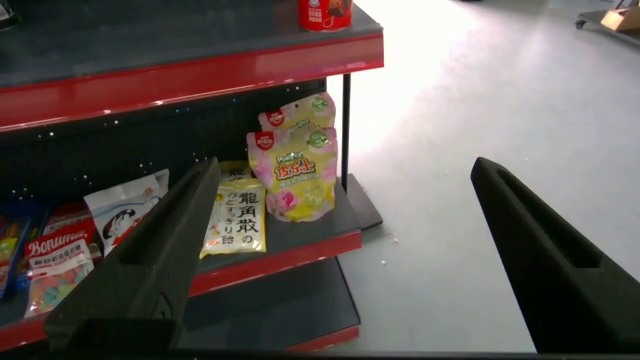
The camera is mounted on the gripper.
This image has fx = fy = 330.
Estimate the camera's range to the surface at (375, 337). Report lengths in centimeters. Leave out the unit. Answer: 109.9
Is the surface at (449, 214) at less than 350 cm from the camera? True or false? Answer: True.
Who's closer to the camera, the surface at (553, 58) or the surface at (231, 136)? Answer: surface at (231, 136)
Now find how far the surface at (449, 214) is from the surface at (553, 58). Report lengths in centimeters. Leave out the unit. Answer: 166.9
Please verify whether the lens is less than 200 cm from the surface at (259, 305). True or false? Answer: True.
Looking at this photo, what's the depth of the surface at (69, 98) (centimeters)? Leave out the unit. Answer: 34.0
